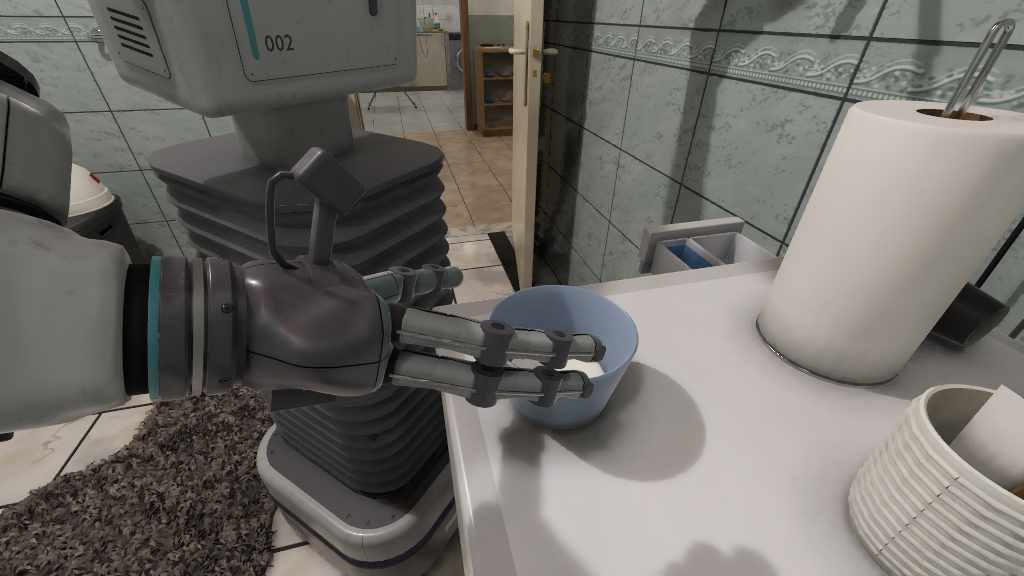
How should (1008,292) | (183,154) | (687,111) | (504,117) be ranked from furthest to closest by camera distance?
(504,117) > (687,111) > (183,154) > (1008,292)

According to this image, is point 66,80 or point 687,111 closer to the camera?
point 687,111

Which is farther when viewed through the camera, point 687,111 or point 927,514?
point 687,111

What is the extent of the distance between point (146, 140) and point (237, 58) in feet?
6.341

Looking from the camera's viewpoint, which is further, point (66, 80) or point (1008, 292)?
point (66, 80)

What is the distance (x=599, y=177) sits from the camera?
1463 millimetres

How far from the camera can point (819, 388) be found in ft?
1.200

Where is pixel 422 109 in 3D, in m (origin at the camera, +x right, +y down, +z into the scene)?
(-1.223, -2.440, 5.578)

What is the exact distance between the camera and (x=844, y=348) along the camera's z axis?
35.2cm

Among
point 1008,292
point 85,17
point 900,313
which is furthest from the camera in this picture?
point 85,17

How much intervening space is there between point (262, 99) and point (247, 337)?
433 millimetres

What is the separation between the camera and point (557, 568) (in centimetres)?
24.6

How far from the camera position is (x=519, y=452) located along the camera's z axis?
31.0 centimetres

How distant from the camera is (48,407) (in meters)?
0.127

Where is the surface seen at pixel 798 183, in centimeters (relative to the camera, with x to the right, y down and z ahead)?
(50.8, -18.5, 72.4)

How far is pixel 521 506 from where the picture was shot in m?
0.276

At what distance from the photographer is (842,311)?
0.340 metres

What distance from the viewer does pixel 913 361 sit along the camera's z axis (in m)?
0.396

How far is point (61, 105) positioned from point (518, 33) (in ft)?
6.179

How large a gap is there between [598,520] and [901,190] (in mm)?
309

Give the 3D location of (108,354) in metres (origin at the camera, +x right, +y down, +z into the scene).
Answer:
(-0.135, 0.022, 0.136)

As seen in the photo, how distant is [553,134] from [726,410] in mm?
1698

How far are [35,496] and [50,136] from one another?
1590mm
